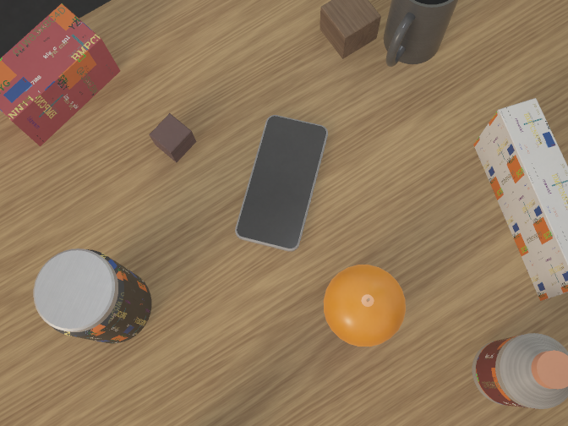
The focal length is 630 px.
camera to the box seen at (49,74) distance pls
~66.1 centimetres.

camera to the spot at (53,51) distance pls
~66.8 centimetres.

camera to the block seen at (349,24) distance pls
~69.5 centimetres.

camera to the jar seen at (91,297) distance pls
~54.1 centimetres.

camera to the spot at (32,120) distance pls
~67.6 centimetres.

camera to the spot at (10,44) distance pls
~174.6 centimetres.

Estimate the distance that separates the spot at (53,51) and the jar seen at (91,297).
~28.8 centimetres.

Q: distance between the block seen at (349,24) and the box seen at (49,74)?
~32.8 centimetres.

